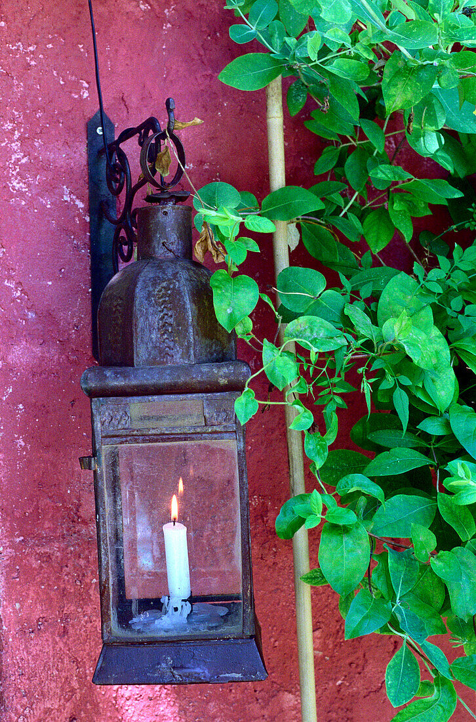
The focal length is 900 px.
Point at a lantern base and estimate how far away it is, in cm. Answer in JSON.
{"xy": [181, 663], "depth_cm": 82.6}
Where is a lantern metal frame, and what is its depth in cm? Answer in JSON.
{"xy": [107, 506], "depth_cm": 84.1}
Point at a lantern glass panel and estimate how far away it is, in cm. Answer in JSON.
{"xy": [203, 537], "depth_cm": 85.2}
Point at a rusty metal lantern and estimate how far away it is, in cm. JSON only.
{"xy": [162, 439], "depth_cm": 82.7}
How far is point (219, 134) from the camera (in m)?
1.07
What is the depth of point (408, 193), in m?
1.01
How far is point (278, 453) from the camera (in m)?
1.09
